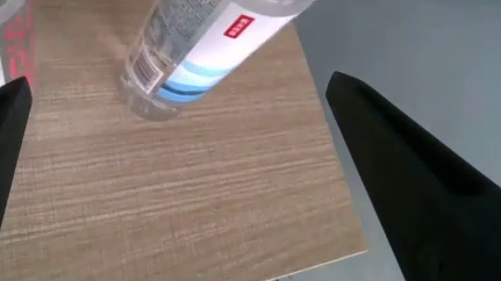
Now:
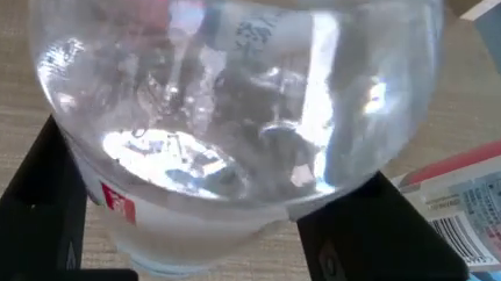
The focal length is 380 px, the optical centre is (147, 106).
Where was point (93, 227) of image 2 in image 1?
out of view
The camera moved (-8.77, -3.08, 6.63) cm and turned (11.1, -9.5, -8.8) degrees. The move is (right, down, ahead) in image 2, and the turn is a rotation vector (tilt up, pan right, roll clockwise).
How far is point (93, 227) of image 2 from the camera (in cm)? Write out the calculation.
In image 1: out of view, so can't triangulate
Depth by eye ≈ 19.1 cm
